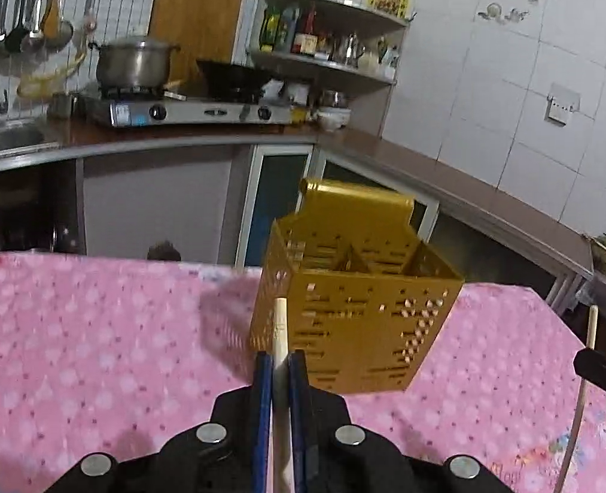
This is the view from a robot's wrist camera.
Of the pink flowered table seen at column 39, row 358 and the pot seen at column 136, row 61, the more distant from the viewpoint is the pot.
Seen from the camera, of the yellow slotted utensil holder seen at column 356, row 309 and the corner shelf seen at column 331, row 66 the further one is the corner shelf.
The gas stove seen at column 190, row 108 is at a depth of 103.7 cm.
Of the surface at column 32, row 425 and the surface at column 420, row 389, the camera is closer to the surface at column 32, row 425.
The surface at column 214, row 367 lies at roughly 30.5 cm from the camera.
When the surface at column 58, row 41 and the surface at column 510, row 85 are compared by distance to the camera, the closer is the surface at column 58, row 41.
